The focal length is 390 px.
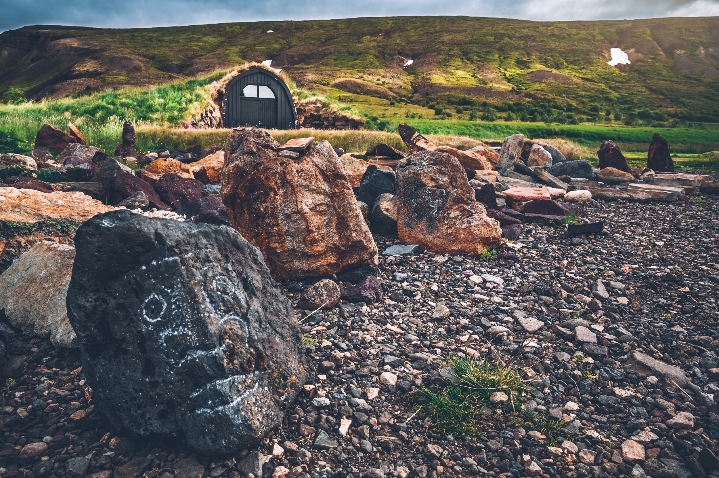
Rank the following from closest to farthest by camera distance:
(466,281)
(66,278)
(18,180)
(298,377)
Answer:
(298,377)
(66,278)
(466,281)
(18,180)

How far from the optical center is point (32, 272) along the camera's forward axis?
4125mm

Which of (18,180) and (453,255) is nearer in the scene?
(453,255)

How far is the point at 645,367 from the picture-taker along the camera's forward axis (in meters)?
3.51

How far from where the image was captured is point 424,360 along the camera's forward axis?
143 inches

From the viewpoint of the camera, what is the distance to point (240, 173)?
5133 millimetres

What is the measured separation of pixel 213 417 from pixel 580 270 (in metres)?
5.38

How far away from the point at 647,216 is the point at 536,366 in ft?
25.2

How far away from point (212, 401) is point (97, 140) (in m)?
16.7

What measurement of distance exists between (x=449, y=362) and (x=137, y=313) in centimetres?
256

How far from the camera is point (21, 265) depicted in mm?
4266

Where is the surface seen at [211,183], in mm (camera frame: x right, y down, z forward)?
(-3948, -1467, 10461)

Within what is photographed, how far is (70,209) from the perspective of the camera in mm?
5863

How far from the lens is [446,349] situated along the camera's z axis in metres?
3.85

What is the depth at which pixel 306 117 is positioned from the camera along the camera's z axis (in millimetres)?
27094

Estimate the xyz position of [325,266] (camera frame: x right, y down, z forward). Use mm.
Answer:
(-446, 365, 5227)

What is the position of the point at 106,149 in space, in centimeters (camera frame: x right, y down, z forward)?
(-937, -332, 1453)

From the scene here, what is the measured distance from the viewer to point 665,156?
57.6ft

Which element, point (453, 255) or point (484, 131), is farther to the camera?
point (484, 131)

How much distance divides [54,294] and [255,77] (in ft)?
77.4

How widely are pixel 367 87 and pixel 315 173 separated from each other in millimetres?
78270

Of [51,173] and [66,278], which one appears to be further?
[51,173]

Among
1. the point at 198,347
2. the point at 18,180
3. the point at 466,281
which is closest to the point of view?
the point at 198,347
